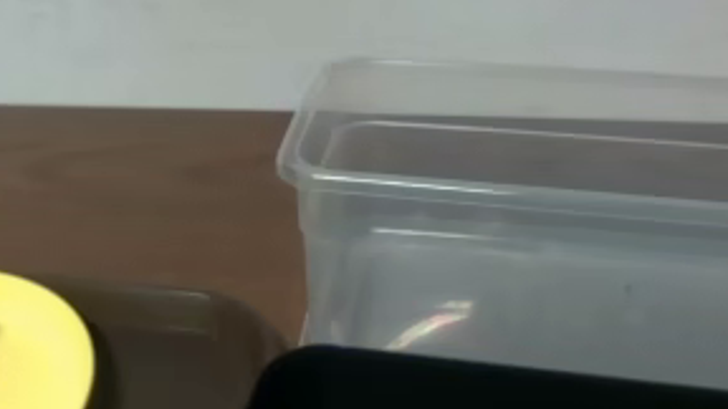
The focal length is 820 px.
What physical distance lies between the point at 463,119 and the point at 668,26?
251mm

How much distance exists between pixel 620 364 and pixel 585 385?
0.061m

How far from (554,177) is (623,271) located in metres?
0.106

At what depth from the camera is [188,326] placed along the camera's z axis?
0.382m

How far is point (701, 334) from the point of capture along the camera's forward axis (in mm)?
346

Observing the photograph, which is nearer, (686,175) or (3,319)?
(3,319)

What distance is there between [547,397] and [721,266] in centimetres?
8.5

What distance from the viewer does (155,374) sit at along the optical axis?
357 mm

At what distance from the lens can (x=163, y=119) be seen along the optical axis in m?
0.605

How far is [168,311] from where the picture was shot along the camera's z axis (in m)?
0.387

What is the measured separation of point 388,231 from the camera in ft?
1.046

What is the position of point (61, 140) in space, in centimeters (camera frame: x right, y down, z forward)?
(-21.4, -4.6, 57.2)

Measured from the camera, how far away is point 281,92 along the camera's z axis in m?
0.618

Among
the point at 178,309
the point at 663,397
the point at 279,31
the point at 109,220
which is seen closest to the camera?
the point at 663,397

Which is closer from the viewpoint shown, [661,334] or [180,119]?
[661,334]

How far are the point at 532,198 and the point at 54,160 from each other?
363 millimetres

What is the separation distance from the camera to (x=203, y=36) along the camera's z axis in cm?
59.9

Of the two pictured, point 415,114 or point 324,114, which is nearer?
point 324,114

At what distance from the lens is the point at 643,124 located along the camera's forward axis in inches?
15.83

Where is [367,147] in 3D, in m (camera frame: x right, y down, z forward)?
(0.001, -0.028, 0.415)

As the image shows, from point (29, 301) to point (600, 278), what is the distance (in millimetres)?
251

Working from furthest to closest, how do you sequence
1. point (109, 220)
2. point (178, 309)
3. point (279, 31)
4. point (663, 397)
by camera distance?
1. point (279, 31)
2. point (109, 220)
3. point (178, 309)
4. point (663, 397)

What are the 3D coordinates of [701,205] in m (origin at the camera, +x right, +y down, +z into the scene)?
(0.119, 0.001, 0.295)
